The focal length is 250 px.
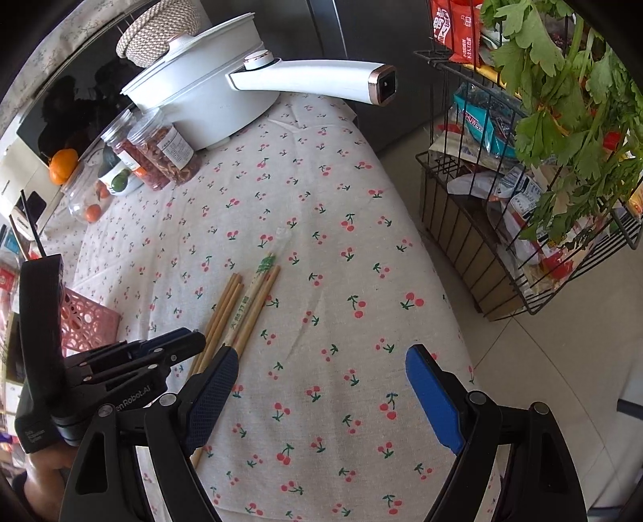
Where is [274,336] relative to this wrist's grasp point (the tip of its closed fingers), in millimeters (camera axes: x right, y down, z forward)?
(-40, 7, 63)

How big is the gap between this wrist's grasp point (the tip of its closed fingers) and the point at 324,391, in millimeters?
55

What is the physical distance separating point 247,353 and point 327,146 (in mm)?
240

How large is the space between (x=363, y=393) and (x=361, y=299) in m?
0.07

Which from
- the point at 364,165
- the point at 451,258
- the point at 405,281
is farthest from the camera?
the point at 451,258

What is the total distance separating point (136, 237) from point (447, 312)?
0.40 m

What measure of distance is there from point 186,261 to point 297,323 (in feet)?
0.51

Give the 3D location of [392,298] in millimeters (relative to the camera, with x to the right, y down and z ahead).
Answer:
(50, 11, 178)

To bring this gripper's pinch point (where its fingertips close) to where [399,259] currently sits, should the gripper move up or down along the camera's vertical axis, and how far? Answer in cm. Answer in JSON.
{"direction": "up", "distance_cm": 5.5}

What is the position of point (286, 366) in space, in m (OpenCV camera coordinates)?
(-0.028, 0.064, 0.180)

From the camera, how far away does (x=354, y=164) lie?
0.24 metres

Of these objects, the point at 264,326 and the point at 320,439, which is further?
the point at 264,326

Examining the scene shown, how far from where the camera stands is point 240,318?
19.9cm

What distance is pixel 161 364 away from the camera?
12.9cm

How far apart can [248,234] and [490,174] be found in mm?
294

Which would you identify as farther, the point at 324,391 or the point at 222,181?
the point at 222,181

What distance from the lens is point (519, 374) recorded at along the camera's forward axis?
38.0cm

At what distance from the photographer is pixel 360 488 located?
0.13 m

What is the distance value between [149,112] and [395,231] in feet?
1.14

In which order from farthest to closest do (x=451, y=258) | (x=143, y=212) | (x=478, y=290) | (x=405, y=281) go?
(x=451, y=258) > (x=478, y=290) > (x=143, y=212) > (x=405, y=281)

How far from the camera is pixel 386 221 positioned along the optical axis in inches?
8.04

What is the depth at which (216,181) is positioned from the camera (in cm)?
28.6

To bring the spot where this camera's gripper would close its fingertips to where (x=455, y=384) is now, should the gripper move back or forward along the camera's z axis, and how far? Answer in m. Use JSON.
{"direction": "back", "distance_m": 0.050}

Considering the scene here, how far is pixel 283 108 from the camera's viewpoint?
0.32 metres

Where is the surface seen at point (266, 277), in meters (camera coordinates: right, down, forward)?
(-0.049, -0.005, 0.212)

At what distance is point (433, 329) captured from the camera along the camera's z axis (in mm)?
163

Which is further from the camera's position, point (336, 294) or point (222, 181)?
point (222, 181)
